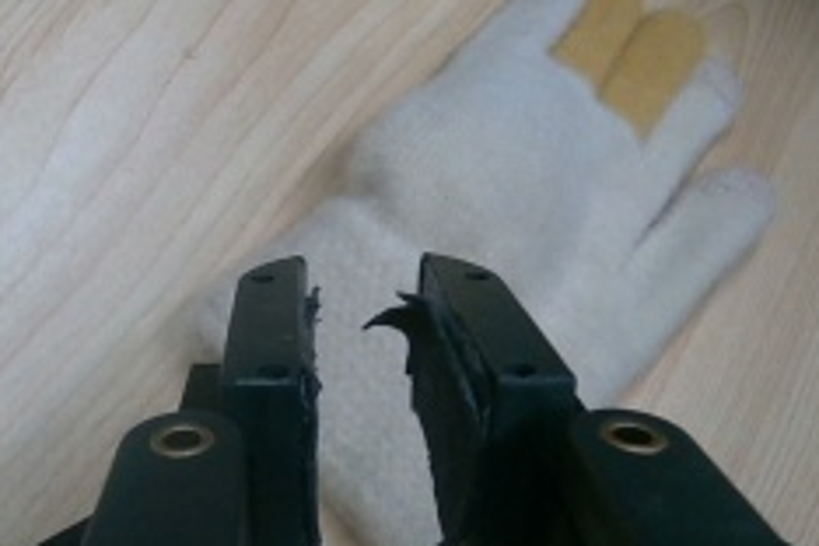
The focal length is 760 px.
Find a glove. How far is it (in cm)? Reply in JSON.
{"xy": [519, 169], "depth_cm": 17.6}
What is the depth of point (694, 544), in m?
0.062
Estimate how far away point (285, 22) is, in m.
0.213
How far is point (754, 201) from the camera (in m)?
0.215
